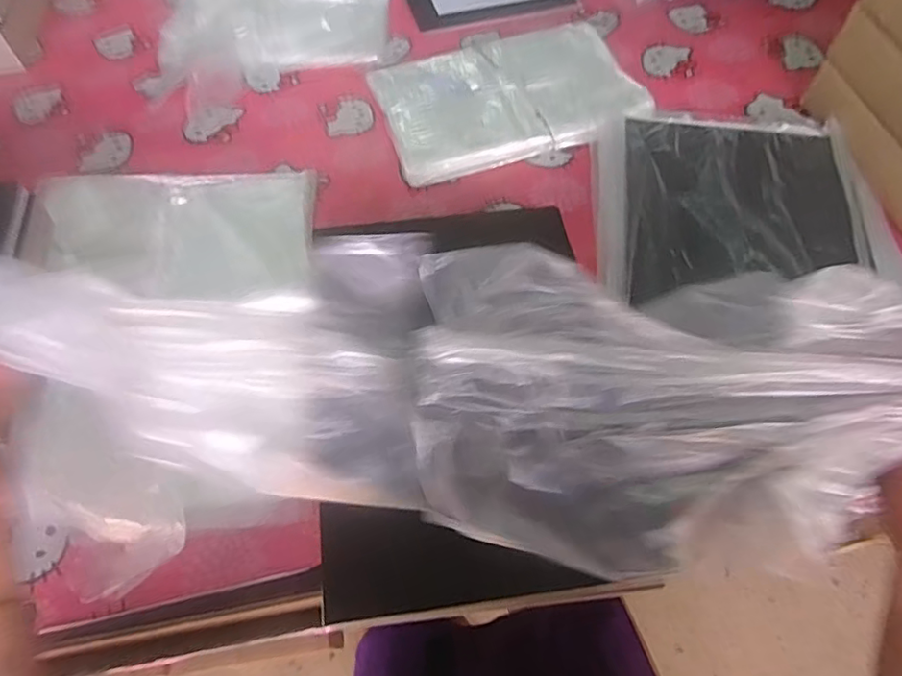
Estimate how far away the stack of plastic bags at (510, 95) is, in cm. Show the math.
Edge pixels: (396, 154), (646, 89)
True size ≈ 33.5 cm
Size in pixels = sqrt((646 - 396)^2 + (154 - 89)^2) = 258 px
Focal length ≈ 590 px
Distance = focal length * true size / size in pixels = 590 * 33.5 / 258 = 76.6 cm
